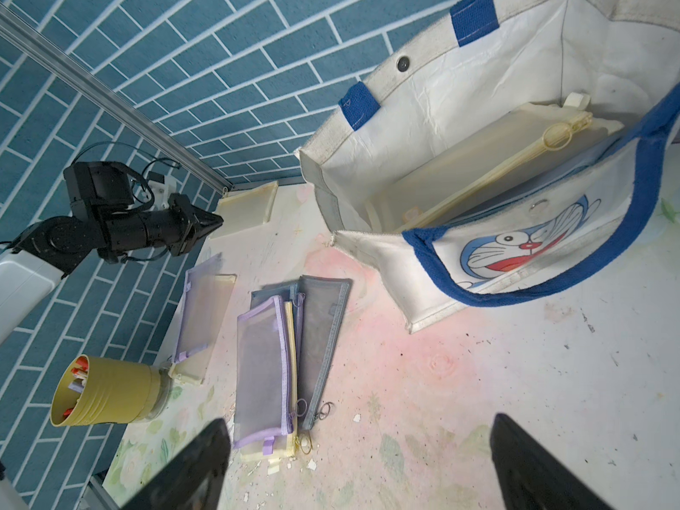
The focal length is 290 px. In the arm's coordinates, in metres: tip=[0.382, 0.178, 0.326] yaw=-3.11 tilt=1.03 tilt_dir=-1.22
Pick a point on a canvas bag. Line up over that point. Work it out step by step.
Canvas bag: pixel (505, 54)
Going straight down, the gripper lands at: (476, 429)
Offset right in the image: about 0.112 m
Offset up in the image: about 0.330 m
Image right, in the arm's axes = (cos(yaw), sin(yaw)) = (cos(-3.11), sin(-3.11)) = (-1.000, -0.032)
Image up, in the arm's axes = (-sin(yaw), cos(yaw)) = (0.032, -1.000)
Move = offset right * image right + offset up * image up = 0.112 * (-1.000, -0.032) + 0.330 * (0.032, -1.000) = (-0.101, -0.334) m
New position = tip + move = (0.382, 0.178) + (-0.101, -0.334) = (0.281, -0.156) m
Distance to move = sqrt((-0.101)^2 + (-0.334)^2) = 0.349 m
Lined up to begin with (within 0.02 m)? 0.349 >= 0.02, so no
